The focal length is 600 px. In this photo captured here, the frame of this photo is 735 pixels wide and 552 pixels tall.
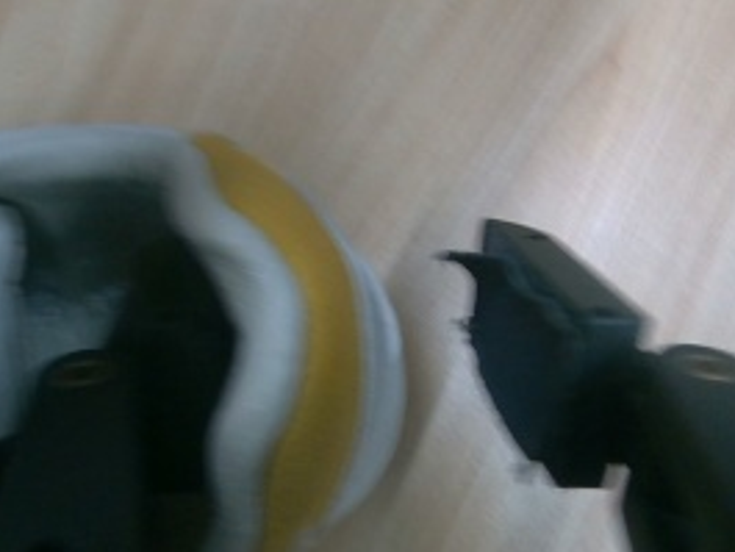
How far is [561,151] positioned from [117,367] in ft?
0.358

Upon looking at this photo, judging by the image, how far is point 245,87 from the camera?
0.449 ft

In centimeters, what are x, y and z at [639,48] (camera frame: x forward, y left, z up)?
(14.8, -6.4, 5.4)

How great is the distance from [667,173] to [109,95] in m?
0.128

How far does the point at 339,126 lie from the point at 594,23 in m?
0.067

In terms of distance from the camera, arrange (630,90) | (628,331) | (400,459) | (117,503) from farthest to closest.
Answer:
(630,90) → (400,459) → (628,331) → (117,503)

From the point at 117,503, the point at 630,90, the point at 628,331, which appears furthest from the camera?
the point at 630,90

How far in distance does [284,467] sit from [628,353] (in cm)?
4.6

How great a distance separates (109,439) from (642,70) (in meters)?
0.141

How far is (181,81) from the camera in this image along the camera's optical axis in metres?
0.136

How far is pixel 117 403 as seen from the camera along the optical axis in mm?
66

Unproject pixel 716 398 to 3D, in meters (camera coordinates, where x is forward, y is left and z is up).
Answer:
(0.072, -0.040, -0.014)

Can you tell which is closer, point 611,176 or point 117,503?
point 117,503

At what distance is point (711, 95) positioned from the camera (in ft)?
0.484

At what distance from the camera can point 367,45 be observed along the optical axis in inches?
5.59

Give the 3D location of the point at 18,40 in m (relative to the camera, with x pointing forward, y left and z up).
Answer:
(0.134, 0.081, 0.055)

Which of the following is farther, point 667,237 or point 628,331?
point 667,237

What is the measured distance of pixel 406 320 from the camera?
0.129 metres

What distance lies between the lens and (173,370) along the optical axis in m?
0.073

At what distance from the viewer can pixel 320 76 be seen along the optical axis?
0.457 feet

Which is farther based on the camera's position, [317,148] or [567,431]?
[317,148]

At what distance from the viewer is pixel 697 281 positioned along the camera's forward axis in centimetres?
13.8

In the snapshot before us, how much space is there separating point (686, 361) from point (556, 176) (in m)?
0.070
